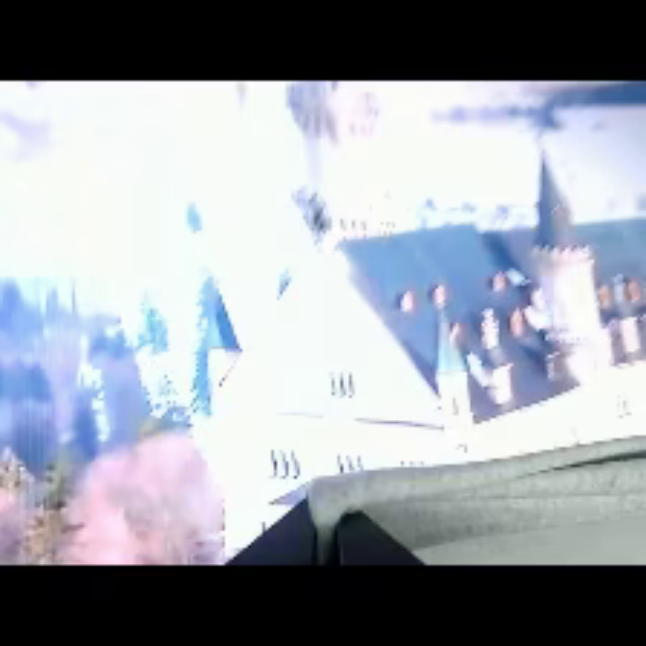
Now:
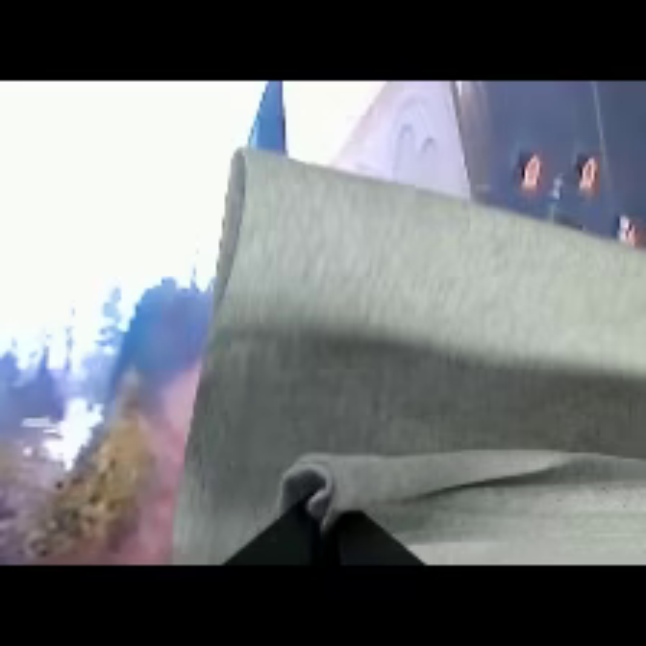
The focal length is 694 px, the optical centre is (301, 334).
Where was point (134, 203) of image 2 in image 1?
[197, 297]
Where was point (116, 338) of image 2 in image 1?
[195, 374]
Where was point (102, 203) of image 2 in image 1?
[180, 299]
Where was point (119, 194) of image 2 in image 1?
[189, 293]
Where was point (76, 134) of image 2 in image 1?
[163, 265]
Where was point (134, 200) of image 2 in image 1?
[197, 295]
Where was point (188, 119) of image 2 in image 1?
[221, 249]
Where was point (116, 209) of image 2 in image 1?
[188, 301]
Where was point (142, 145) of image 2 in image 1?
[198, 266]
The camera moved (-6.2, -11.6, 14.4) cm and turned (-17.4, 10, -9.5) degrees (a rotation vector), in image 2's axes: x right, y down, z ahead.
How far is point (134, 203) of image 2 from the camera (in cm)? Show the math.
Same point in image 1: (197, 297)
Lens distortion: small
Without the rotation = (197, 297) rotated by (17.4, -10, 9.5) degrees = (83, 39)
Shift in y = 39 - 203 = -164 px
Pixels from centre = 39 - 334 = -295 px
Depth = (focal length * move down - pixels from centre * move ahead) / shift = (694 * (-11.6) - (-295) * 14.4) / (-164) = (-8050.4 - (-4248)) / (-164) = -3802.4 / (-164) = 23.2 cm
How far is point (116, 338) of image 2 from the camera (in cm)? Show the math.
Same point in image 1: (195, 374)
Lens distortion: small
Without the rotation = (195, 374) rotated by (17.4, -10, 9.5) degrees = (73, 126)
Shift in y = 126 - 338 = -212 px
Pixels from centre = 126 - 334 = -208 px
Depth = (focal length * move down - pixels from centre * move ahead) / shift = (694 * (-11.6) - (-208) * 14.4) / (-212) = (-8050.4 - (-2995.2)) / (-212) = -5055.2 / (-212) = 23.8 cm
